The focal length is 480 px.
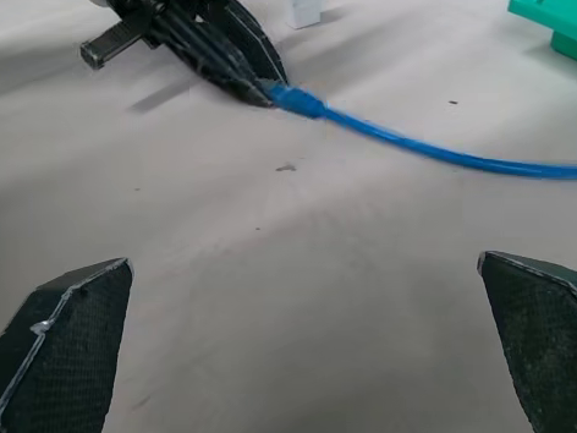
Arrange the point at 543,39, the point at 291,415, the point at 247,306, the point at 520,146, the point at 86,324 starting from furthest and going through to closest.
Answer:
the point at 543,39 → the point at 520,146 → the point at 247,306 → the point at 291,415 → the point at 86,324

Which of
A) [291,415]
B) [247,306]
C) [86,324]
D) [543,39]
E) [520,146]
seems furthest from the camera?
[543,39]

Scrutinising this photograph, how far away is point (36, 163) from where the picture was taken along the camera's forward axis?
0.737ft

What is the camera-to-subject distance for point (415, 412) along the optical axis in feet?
0.371

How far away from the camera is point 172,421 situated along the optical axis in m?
0.123

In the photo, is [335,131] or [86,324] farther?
[335,131]

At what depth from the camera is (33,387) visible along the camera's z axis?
6.0 cm

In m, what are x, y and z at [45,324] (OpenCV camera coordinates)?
(-0.034, 0.015, 0.065)

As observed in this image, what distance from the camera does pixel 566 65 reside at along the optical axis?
0.241m

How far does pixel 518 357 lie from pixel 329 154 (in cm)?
13.1

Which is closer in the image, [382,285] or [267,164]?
[382,285]

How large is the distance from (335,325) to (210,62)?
15.7cm

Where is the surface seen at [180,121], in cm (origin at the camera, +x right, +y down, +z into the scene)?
(-5.4, -4.7, 23.7)

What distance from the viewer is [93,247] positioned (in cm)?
18.0

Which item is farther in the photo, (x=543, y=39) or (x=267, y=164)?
(x=543, y=39)

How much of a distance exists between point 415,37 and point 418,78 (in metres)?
0.048

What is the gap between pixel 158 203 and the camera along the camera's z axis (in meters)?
0.195

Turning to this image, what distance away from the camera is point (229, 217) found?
0.186m

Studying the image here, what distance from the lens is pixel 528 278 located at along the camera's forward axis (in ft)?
0.283

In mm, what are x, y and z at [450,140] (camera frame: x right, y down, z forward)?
(67, -32, 205)

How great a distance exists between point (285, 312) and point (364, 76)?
0.484 feet

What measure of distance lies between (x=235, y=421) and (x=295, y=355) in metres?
0.025

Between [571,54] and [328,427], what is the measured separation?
225 millimetres
